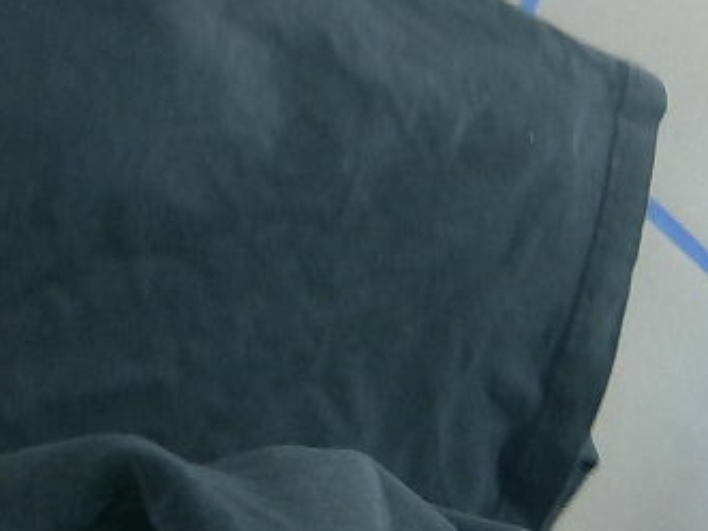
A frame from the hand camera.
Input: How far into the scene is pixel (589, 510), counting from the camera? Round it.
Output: 51 cm
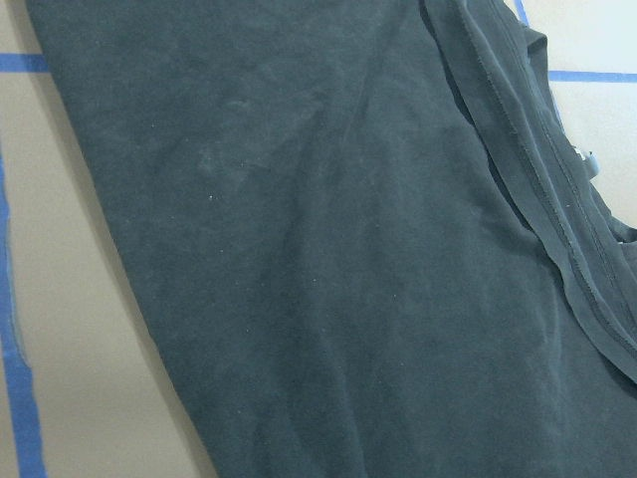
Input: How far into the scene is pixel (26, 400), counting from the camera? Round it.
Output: 19 cm
